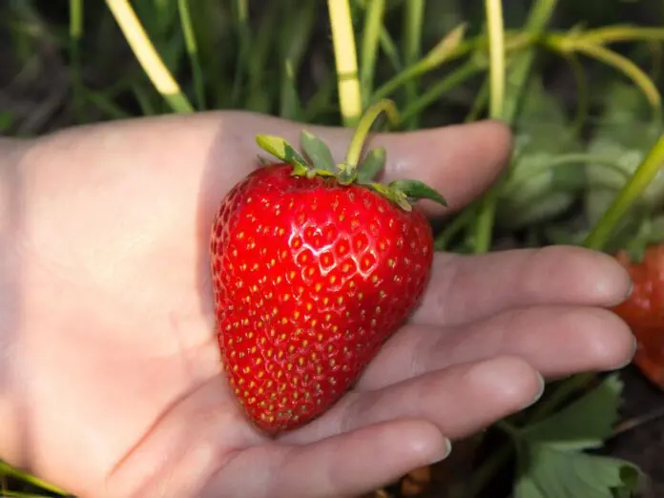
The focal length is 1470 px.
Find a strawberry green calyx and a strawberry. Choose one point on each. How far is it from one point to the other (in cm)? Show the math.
Strawberry green calyx: pixel (353, 163), depth ≈ 32.6 cm
Strawberry: pixel (314, 276), depth ≈ 31.9 cm
Offset across the image ≈ 2.6 cm
Depth offset = 32.6 − 31.9 = 0.7 cm
Straight-line distance = √(offset across the image² + depth offset²) = √(2.6² + 0.7²) = 2.7 cm
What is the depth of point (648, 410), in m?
0.413
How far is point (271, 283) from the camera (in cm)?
32.3
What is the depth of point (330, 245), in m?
0.318
